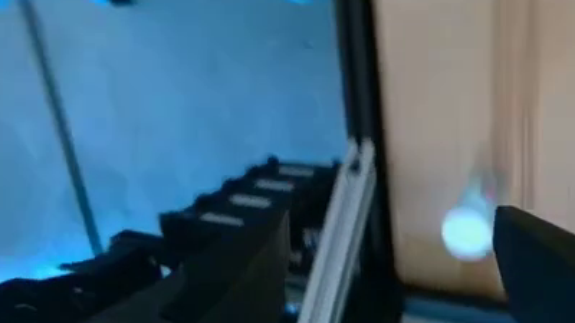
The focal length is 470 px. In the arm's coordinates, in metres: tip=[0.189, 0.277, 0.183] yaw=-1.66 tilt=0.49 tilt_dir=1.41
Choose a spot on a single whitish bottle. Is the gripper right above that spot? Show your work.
Single whitish bottle: at (466, 233)
Where the gripper would land: (535, 80)
Error right in the picture ≈ -0.017 m
Error up in the picture ≈ -0.073 m
Picture right, in the arm's axes = (cos(yaw), sin(yaw)) = (cos(-1.66), sin(-1.66)) = (-0.089, -0.996)
Picture up, in the arm's axes = (-sin(yaw), cos(yaw)) = (0.996, -0.089)
Move = error right · picture right + error up · picture up = -0.017 · (-0.089, -0.996) + (-0.073) · (0.996, -0.089) = (-0.071, 0.023) m
Goal = tip + move = (0.189, 0.277) + (-0.071, 0.023) = (0.118, 0.300) m
Length of the move = √((-0.071)² + 0.023²) = 0.075 m
Lined up (within 0.02 m)? 0.075 ≥ 0.02, so no
